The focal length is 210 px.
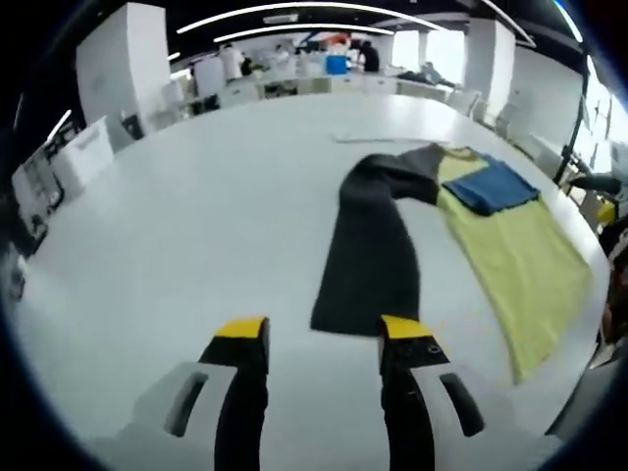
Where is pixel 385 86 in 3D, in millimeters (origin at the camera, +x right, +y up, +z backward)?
(714, 1641, -1866)

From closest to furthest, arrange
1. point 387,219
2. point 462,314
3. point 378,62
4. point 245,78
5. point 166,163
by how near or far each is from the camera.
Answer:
point 462,314, point 387,219, point 166,163, point 245,78, point 378,62

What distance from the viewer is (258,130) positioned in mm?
456

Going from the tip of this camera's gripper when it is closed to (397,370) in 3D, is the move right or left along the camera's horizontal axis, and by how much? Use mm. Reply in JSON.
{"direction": "right", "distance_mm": 32}

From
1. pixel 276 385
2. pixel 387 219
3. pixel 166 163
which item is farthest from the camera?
pixel 166 163

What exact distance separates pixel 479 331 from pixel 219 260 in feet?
0.85

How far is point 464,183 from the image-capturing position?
27.8cm

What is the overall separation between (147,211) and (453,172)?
53.2cm

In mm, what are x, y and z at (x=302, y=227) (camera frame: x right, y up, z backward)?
(-21, 5, -223)

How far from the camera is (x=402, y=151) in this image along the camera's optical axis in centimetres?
35.6

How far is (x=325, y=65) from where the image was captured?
1716 millimetres

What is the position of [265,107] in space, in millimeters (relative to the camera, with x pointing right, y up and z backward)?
(-204, 450, -638)

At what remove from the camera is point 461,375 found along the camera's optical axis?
5.2 centimetres

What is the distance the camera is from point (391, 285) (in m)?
0.17

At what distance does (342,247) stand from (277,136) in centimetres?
32.9

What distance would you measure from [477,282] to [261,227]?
24.0 centimetres

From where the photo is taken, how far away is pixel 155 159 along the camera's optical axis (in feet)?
1.38

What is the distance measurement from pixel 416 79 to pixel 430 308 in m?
2.83

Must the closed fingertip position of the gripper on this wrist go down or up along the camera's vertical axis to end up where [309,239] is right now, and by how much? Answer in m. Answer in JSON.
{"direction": "up", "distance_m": 0.043}

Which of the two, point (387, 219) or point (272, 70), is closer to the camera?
point (387, 219)

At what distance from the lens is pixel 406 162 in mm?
317

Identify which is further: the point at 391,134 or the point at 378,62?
the point at 378,62

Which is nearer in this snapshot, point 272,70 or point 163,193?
point 163,193

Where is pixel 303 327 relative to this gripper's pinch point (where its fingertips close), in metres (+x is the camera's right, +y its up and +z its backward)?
(-0.012, -0.023, -0.025)

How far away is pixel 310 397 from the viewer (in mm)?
111

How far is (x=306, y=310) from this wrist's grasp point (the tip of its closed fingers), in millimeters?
39

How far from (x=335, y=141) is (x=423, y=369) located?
1.294 feet
